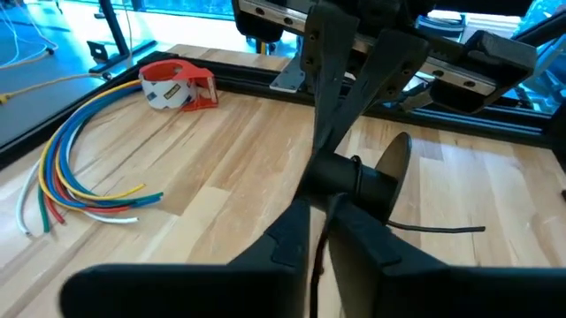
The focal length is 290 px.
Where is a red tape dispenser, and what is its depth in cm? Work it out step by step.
Pixel: (178, 83)
Edge pixels: (141, 85), (215, 85)
Size in pixels = 215 - 141 = 74 px
Actual size ≈ 12.1 cm
Depth = focal length · actual size / size in pixels = 290 · 12.1 / 74 = 47.4 cm
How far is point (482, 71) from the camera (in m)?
0.175
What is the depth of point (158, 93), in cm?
47.5
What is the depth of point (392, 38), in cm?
15.8
